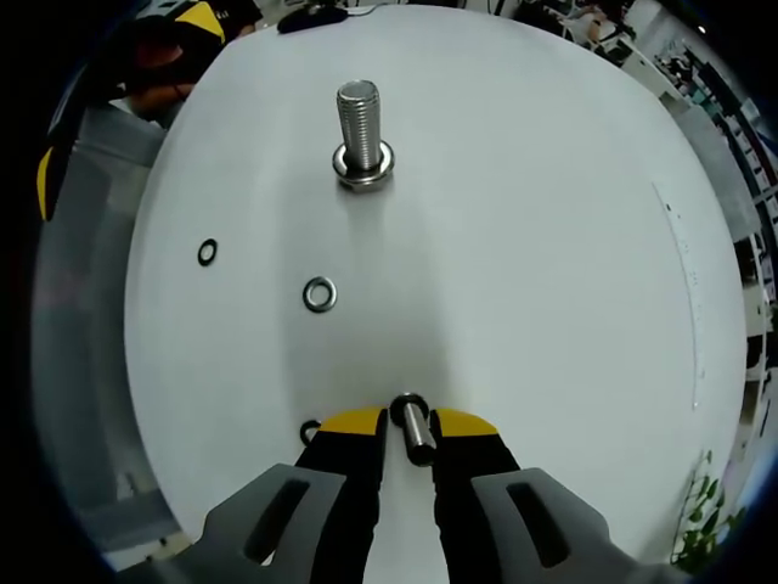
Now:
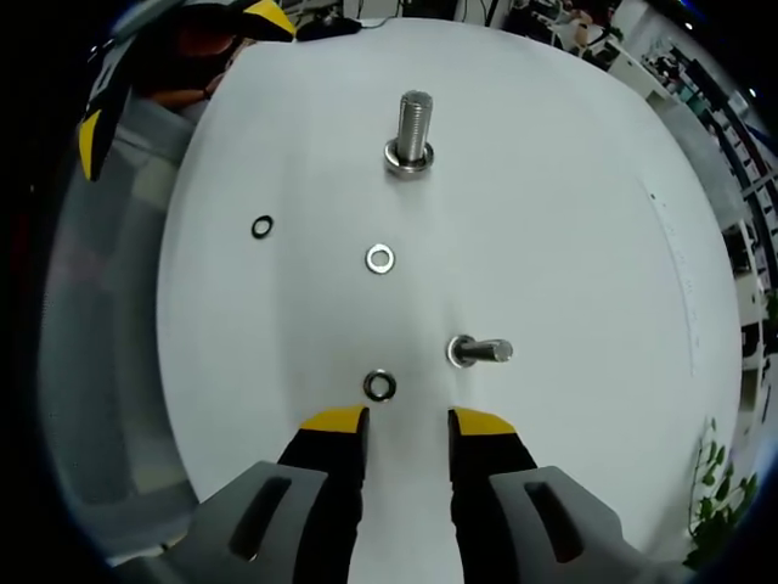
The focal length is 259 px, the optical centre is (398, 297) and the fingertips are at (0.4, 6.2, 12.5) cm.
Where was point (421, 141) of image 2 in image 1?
[373, 145]
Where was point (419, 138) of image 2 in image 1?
[371, 140]
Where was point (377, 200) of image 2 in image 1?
[328, 218]
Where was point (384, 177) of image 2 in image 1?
[337, 190]
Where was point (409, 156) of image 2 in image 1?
[362, 164]
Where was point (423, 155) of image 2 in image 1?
[379, 161]
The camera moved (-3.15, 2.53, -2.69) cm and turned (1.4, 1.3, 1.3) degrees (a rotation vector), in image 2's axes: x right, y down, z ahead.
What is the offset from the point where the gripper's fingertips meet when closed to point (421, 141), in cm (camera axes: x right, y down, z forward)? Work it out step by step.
Match in image 1: (373, 145)
Lens distortion: too large to triangulate
Estimated depth ≈ 14.5 cm
Right of the camera ≈ 1.5 cm
Down from the camera ≈ -10.0 cm
From the fingertips = (right, down, depth) − fingertips = (1.5, -10.0, 14.5) − (0.4, 6.2, 12.5) = (1.1, -16.2, 2.0) cm
Between the fingers? no
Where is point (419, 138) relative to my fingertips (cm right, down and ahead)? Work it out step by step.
Match in image 1: (371, 140)
Lens distortion: too large to triangulate
Estimated depth ≈ 14.1 cm
Right of the camera ≈ 1.4 cm
Down from the camera ≈ -10.1 cm
From the fingertips = (right, down, depth) − fingertips = (1.4, -10.1, 14.1) − (0.4, 6.2, 12.5) = (1.0, -16.3, 1.6) cm
Between the fingers? no
